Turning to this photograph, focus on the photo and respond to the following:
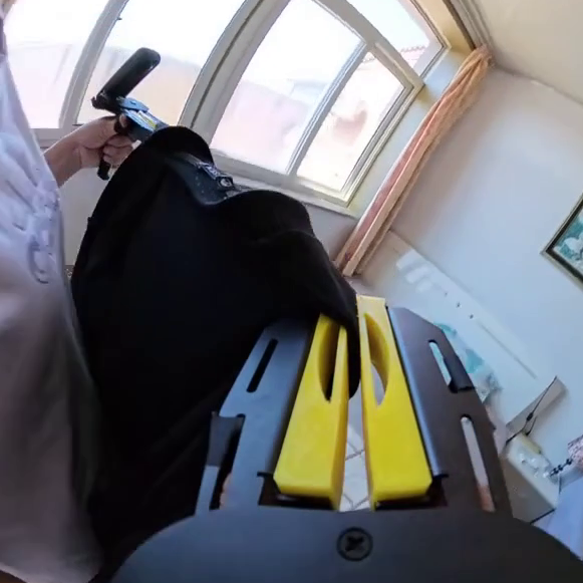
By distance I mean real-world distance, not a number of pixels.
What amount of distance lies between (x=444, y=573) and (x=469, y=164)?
2676mm

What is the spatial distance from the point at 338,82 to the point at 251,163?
2.777 ft

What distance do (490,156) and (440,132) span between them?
1.532 ft

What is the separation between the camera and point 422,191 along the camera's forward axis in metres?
2.27

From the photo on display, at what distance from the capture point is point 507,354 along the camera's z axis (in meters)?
1.67

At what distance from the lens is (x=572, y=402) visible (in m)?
1.29

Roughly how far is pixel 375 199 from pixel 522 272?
4.367 feet

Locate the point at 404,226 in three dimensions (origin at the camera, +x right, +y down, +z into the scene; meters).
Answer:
(1.002, -0.619, 2.396)

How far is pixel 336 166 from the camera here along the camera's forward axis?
224.5 centimetres

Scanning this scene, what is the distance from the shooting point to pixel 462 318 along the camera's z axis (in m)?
1.98

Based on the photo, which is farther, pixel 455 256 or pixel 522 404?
pixel 455 256

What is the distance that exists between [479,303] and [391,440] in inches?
92.96

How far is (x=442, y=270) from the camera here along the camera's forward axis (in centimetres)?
214.8

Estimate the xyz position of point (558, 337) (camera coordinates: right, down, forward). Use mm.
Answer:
(1974, 281, 1444)

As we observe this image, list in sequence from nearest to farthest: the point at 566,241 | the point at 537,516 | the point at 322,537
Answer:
the point at 322,537
the point at 537,516
the point at 566,241

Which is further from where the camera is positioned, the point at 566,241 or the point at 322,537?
the point at 566,241

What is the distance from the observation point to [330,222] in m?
2.17

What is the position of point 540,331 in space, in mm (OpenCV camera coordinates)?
(1864, 247, 1551)

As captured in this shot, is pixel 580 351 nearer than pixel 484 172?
Yes

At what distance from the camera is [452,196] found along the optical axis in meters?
2.08

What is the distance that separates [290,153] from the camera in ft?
6.26

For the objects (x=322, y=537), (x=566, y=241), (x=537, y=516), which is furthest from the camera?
(x=566, y=241)

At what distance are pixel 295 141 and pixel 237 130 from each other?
461 millimetres
